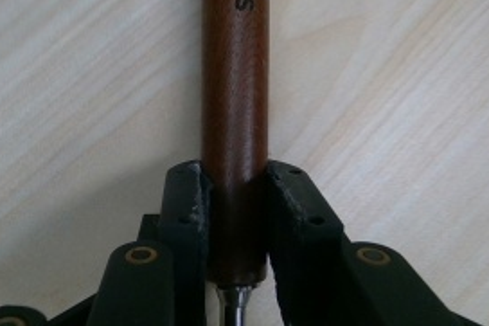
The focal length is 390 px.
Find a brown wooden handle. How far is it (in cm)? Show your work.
Position in the image: (234, 38)
Edge pixels: (204, 119), (267, 120)
Size in the image = √((267 − 204)² + (120 − 119)²) = 63 px
Real size ≈ 1.5 cm
Depth = focal length × real size / size in the image = 390 × 1.5 / 63 = 9.3 cm
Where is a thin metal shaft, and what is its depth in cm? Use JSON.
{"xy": [232, 294], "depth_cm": 9.0}
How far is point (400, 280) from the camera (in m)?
0.064
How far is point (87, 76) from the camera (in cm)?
11.4
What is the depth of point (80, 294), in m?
0.112
